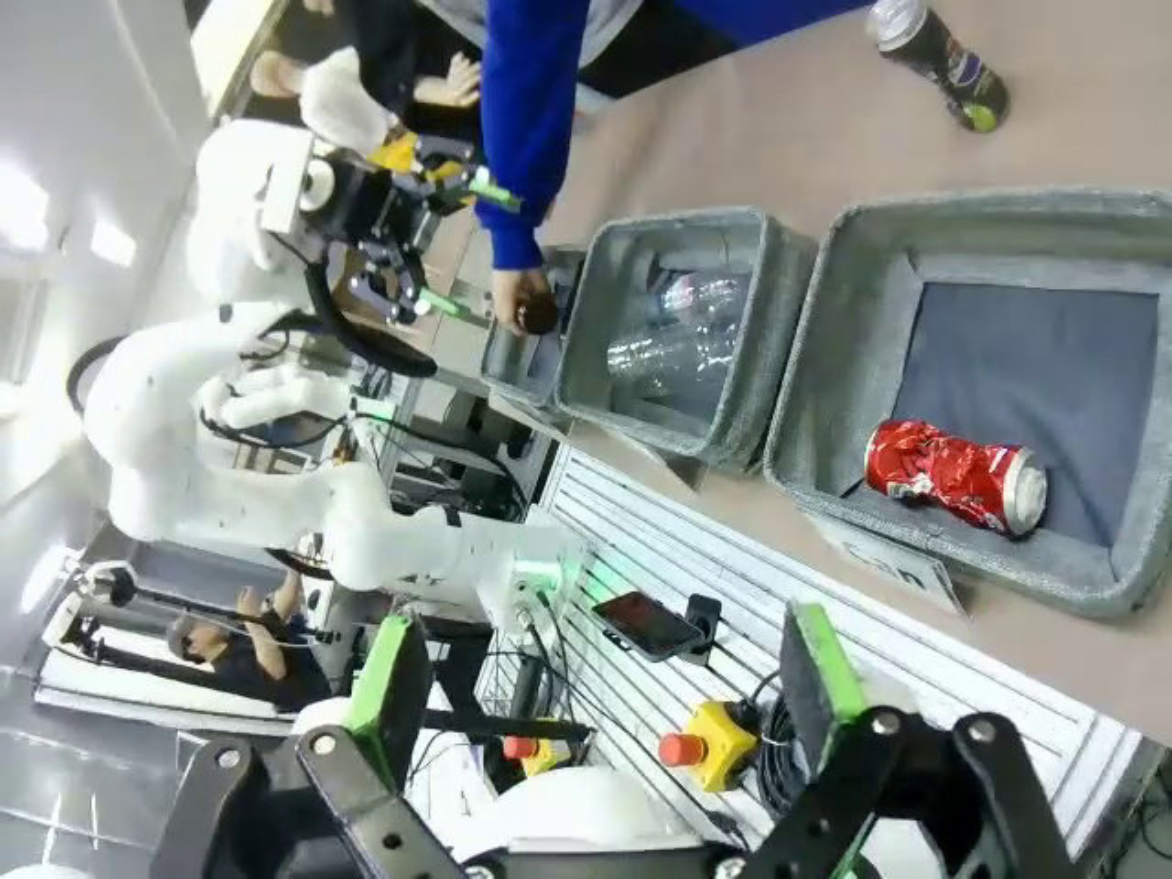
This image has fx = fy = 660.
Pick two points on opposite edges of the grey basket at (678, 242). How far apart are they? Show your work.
Physical size ≈ 22.5 cm
Edges: (650, 443), (713, 210)
Apparent size = √((713 − 650)² + (443 − 210)²) = 241 px
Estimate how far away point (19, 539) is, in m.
2.728
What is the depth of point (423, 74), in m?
1.070
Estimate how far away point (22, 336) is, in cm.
239.1
